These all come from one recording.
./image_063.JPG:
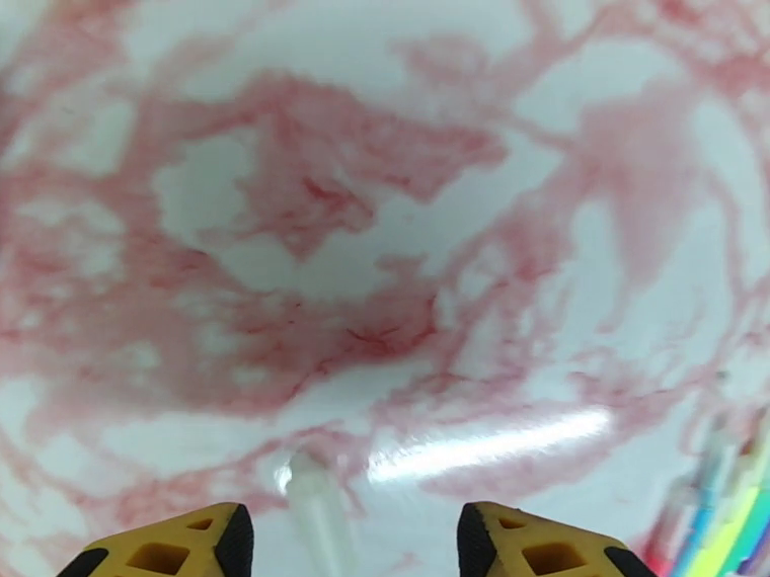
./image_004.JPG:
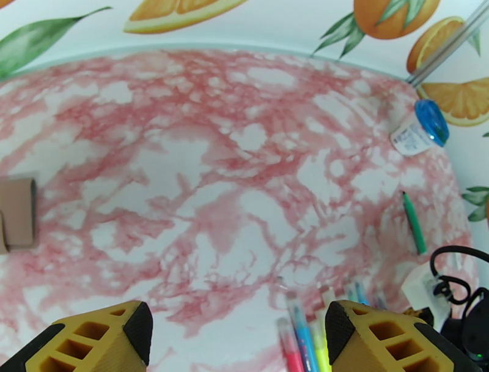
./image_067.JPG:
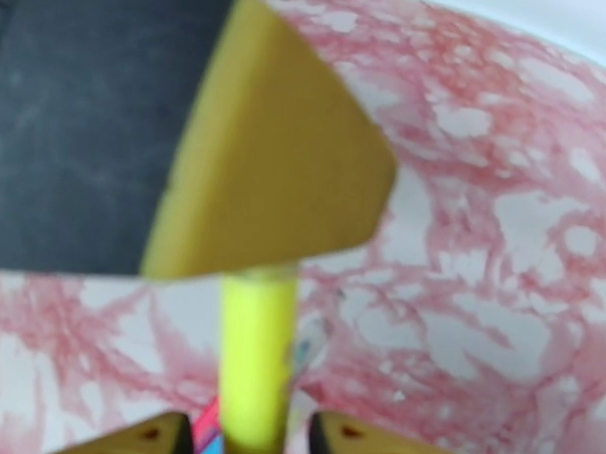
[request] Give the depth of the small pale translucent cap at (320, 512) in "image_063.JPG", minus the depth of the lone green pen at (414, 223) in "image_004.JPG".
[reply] -244 millimeters
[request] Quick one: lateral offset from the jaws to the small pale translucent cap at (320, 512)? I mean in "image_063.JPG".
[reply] left by 13 millimeters
